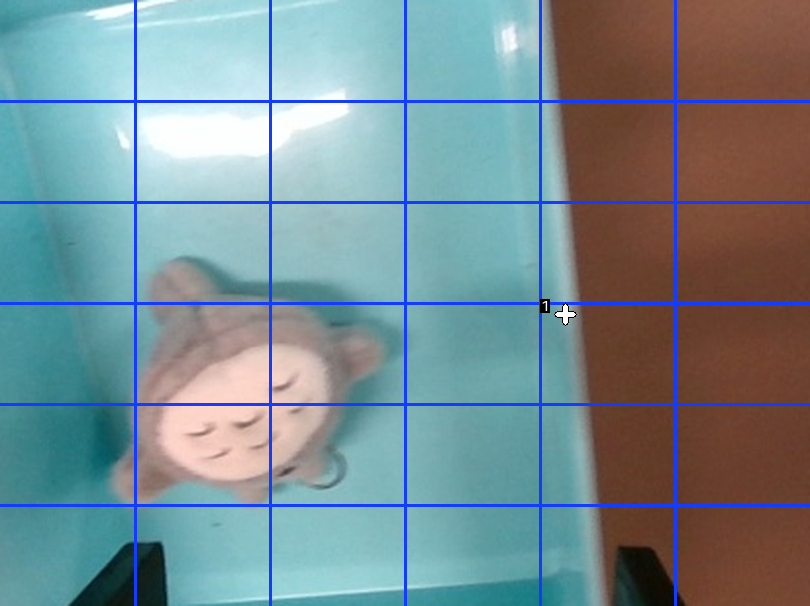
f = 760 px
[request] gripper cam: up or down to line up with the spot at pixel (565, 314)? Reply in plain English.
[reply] In my own camera frame, to point at the spot at pixel (565, 314) I have to go up.
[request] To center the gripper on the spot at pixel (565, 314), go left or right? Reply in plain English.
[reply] To bring the tool in line with the spot at pixel (565, 314), nudge it right.
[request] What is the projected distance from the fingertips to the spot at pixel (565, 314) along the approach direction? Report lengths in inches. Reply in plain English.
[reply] Projected onto the approach axis, the distance from the fingertips to the spot at pixel (565, 314) comes to 3.4 inches.
